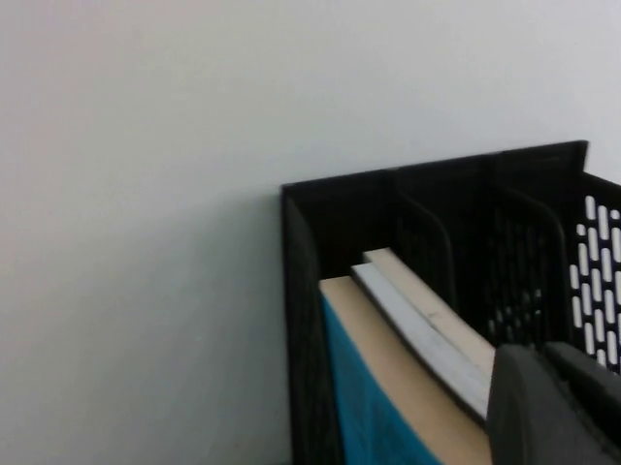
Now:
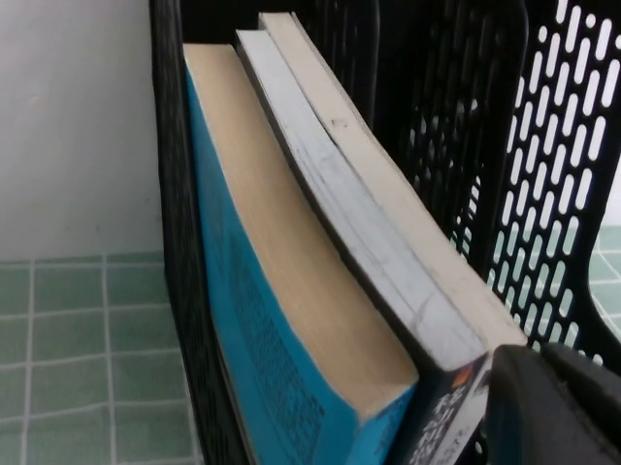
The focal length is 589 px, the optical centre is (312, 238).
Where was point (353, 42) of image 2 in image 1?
[431, 260]
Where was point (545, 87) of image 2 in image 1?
[594, 269]
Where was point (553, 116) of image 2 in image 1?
[607, 291]
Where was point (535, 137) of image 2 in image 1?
[597, 310]
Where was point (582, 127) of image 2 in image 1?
out of view
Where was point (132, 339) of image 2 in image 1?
out of view
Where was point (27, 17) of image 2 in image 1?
[192, 280]
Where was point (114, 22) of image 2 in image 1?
[251, 274]
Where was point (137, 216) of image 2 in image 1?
[269, 429]
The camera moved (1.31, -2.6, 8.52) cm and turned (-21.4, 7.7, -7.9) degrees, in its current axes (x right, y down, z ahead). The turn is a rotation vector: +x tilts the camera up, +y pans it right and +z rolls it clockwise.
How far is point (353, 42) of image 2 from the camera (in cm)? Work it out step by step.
In image 1: (431, 260)
Lens distortion: small
With the camera's turn undone = (431, 260) rotated by (21.4, -7.7, 7.9) degrees = (365, 46)
Disparity in x = 365 - 353 = 12 px
Pixels from centre = 365 - 312 = 53 px
Depth = (focal length * move right - pixels from centre * move ahead) / disparity = (589 * 1.31 - 53 * 8.52) / 12 = (771.59 - 451.56) / 12 = 320.03 / 12 = 26.7 cm
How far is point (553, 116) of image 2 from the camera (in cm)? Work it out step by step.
In image 1: (607, 291)
Lens distortion: small
With the camera's turn undone = (607, 291) rotated by (21.4, -7.7, 7.9) degrees = (524, 104)
Disparity in x = 524 - 553 = -29 px
Pixels from centre = 524 - 312 = 212 px
Depth = (focal length * move right - pixels from centre * move ahead) / disparity = (589 * 1.31 - 212 * 8.52) / (-29) = (771.59 - 1806.24) / (-29) = -1034.65 / (-29) = 35.7 cm
